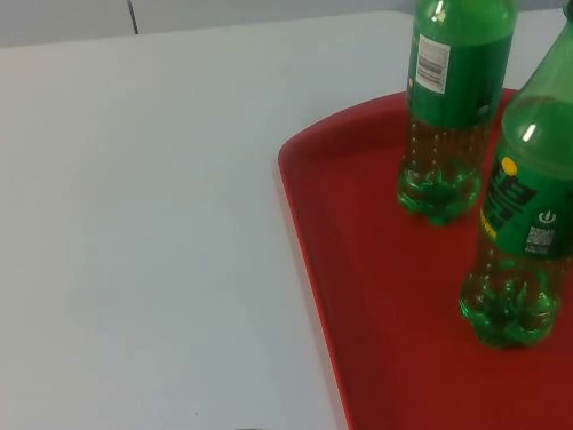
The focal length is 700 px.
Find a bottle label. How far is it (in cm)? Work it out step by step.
Pixel: (455, 80)
Edges: (408, 75), (501, 83)
Span in the image = sqrt((501 - 408)^2 + (83 - 75)^2) = 93 px
Physical span ≈ 5.8 cm
Distance = focal length * physical span / span in the image = 700 * 5.8 / 93 = 43.7 cm
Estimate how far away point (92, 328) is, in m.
0.488
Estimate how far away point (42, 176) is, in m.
0.593
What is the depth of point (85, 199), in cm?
57.3
